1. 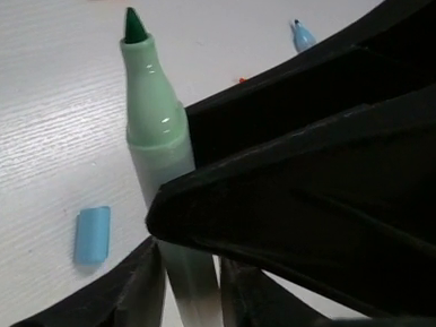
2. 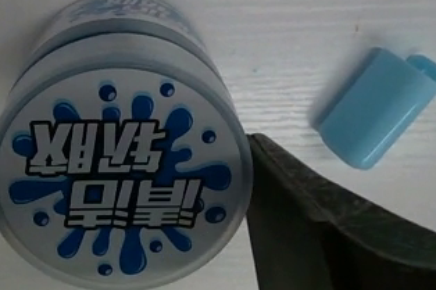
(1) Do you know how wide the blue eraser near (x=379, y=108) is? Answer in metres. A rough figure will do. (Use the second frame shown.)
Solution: 0.02 meters
